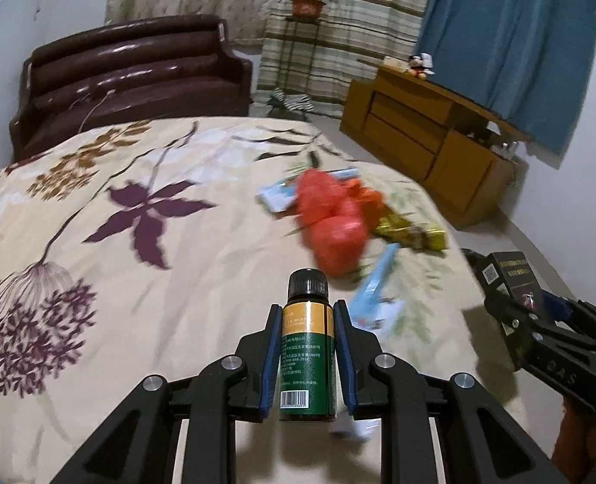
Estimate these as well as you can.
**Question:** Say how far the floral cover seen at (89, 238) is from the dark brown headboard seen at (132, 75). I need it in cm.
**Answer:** Estimated: 213.3 cm.

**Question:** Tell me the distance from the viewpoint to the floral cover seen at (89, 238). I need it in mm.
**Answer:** Roughly 183 mm.

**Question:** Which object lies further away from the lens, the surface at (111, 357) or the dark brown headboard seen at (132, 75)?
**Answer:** The more distant is the dark brown headboard seen at (132, 75).

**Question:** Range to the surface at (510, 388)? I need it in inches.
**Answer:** 5.4 in, roughly.

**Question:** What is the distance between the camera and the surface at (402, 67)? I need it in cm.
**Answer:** Its depth is about 146.1 cm.

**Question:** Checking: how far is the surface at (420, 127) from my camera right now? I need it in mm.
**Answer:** I'd estimate 1385 mm.

